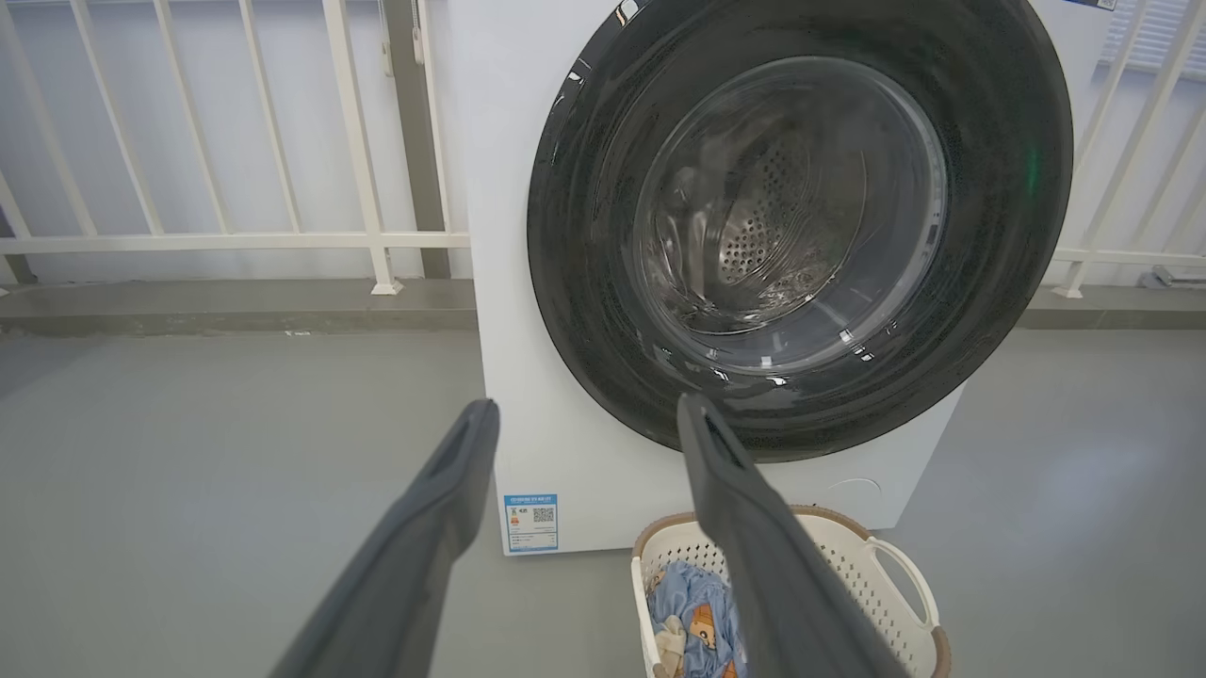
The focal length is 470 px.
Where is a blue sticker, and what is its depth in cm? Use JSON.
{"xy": [529, 509], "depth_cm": 56.7}
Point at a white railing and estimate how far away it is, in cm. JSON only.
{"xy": [374, 238], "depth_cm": 113.4}
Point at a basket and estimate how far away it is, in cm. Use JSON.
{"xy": [672, 542], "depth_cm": 53.8}
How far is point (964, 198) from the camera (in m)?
0.392
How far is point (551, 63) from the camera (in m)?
0.351
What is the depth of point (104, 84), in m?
0.912
